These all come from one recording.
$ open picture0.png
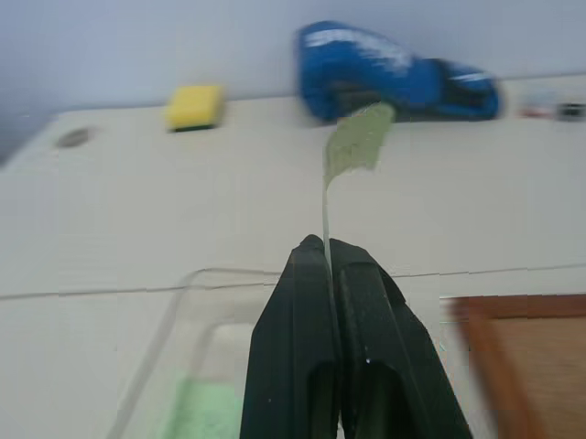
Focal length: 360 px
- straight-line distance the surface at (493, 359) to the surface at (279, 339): 20.9 cm
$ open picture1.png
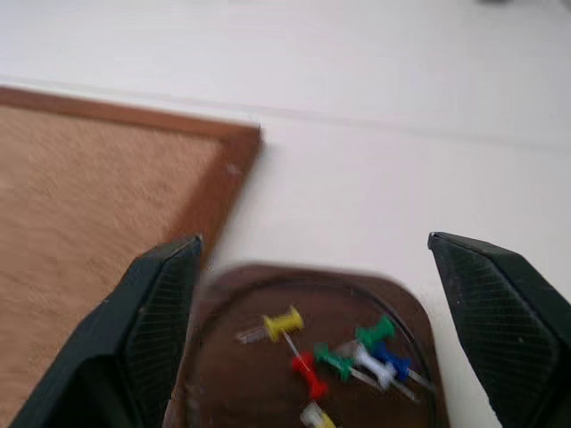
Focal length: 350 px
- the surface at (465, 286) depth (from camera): 8.4 cm
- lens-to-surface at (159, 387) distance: 6.9 cm
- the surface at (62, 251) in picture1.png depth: 15.3 cm
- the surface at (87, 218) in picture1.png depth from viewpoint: 16.6 cm
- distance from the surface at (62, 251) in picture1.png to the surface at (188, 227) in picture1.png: 5.5 cm
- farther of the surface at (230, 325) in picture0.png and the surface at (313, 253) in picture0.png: The surface at (230, 325) in picture0.png
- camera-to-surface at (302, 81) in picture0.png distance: 44.9 cm
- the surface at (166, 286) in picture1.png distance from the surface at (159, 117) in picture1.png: 17.4 cm
